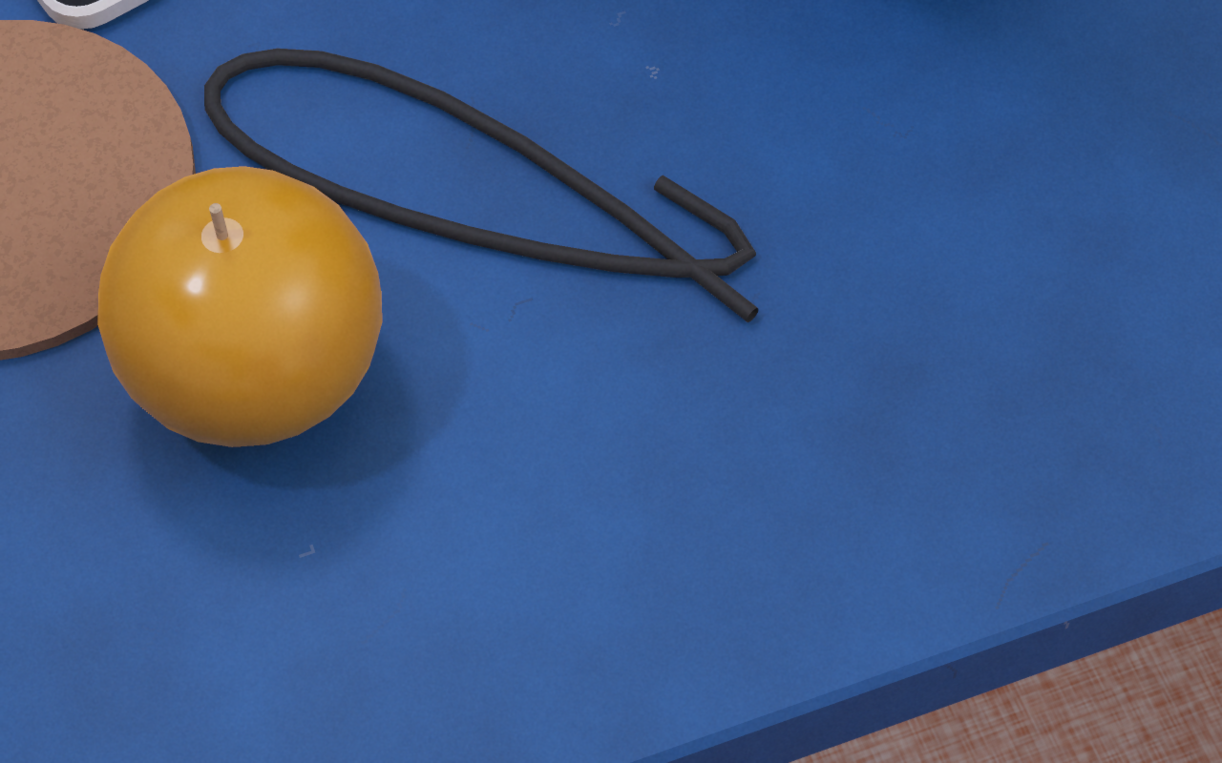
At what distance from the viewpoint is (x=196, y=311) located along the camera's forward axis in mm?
523

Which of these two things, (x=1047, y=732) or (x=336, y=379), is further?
(x=1047, y=732)

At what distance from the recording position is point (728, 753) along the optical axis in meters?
0.539

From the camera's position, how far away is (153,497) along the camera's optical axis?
56.2 centimetres

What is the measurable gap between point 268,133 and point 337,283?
9.2 cm

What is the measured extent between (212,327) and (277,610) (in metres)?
0.067

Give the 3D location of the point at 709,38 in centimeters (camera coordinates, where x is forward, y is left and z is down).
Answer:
(62.5, -2.5, -8.6)

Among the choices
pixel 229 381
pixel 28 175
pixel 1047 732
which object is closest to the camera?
pixel 229 381

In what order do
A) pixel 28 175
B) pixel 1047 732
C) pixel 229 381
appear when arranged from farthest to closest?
pixel 1047 732 > pixel 28 175 > pixel 229 381

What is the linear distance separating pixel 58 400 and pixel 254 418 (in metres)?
0.065

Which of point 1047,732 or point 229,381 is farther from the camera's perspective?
point 1047,732

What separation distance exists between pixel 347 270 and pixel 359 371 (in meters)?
0.024

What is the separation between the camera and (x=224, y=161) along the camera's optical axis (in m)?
0.608

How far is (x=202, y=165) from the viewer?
0.607 meters

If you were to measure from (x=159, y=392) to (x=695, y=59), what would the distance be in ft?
0.553

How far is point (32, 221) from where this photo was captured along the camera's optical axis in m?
0.595

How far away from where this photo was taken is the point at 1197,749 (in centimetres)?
149.1

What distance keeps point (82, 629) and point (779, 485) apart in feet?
0.514

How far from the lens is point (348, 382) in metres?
0.545

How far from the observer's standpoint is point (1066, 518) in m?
0.556

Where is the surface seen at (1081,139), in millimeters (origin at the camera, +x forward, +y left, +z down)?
(609, -114, -59)

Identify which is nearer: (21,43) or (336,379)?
(336,379)

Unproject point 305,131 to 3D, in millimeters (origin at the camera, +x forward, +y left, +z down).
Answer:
(612, 75, -61)
